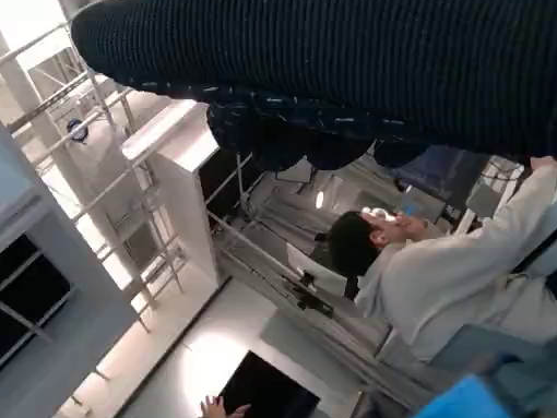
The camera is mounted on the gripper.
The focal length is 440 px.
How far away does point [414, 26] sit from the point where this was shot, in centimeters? I'd say 7cm.
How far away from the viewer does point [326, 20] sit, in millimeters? It's about 71mm away.
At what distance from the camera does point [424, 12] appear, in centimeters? About 6cm from the camera.
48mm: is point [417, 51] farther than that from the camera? yes
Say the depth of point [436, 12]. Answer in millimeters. It's about 64mm away.
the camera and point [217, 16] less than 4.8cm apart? no
